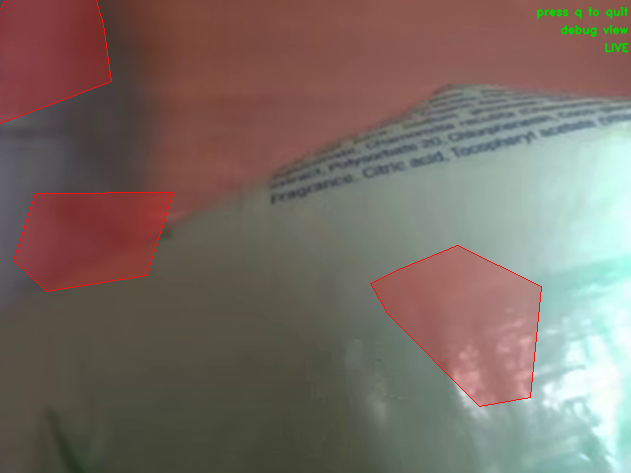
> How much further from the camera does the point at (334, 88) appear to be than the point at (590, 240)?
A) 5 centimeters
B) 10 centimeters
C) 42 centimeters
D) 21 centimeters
C)
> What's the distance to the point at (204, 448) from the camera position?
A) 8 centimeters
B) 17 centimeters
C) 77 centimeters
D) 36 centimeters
A)
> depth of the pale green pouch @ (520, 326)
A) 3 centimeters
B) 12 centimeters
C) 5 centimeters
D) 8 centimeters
D)
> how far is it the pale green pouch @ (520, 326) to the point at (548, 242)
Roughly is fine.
1 centimeter
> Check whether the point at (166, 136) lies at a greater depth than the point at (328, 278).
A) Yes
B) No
A)
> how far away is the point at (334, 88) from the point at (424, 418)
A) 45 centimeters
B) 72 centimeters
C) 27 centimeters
A)
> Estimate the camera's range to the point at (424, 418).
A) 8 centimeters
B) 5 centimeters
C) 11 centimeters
A)
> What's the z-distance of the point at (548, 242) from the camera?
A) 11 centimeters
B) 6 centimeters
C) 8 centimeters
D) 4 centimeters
C)
